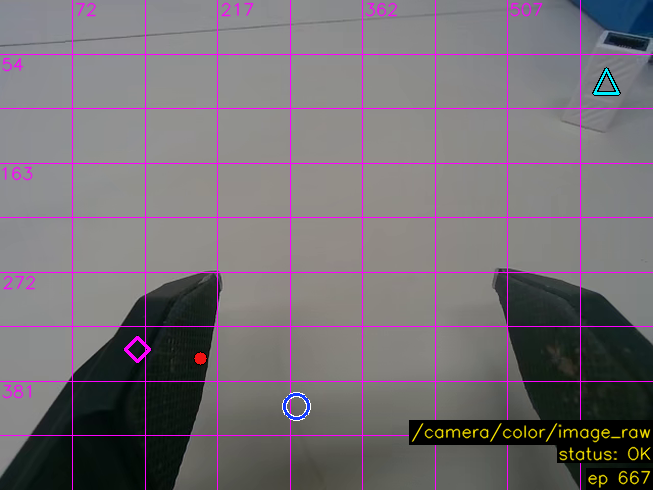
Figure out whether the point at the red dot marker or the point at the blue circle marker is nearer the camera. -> The point at the red dot marker, I think.
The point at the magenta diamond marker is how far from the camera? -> About 6.3 cm from the camera.
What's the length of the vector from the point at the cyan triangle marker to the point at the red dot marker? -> Straight line: 21.9 cm.
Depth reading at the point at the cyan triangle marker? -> 19.1 cm from the camera.
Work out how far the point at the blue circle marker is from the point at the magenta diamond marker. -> Straight line: 5.9 cm.
